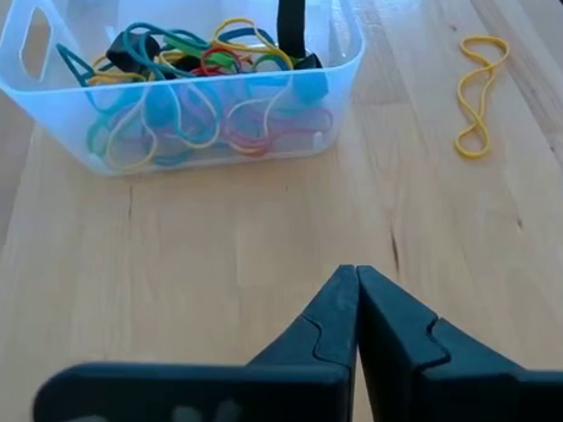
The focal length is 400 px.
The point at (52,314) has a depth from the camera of 8.9 inches.
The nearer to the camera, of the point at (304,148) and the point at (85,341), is the point at (85,341).
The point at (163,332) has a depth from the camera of 8.7 inches.
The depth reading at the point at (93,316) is 8.9 inches.
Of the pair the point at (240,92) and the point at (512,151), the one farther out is the point at (512,151).
